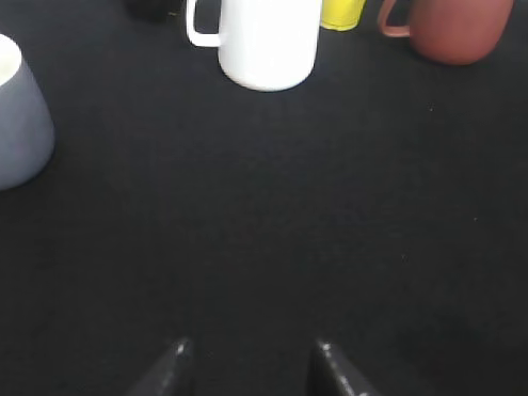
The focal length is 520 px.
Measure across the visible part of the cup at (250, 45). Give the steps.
True span ≈ 11.6 cm
Opposite edges: (195, 45), (316, 45)
Span in pixels = 316 − 195 = 121 px
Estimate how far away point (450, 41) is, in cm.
49.1
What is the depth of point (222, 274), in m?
0.329
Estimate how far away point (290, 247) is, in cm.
34.7
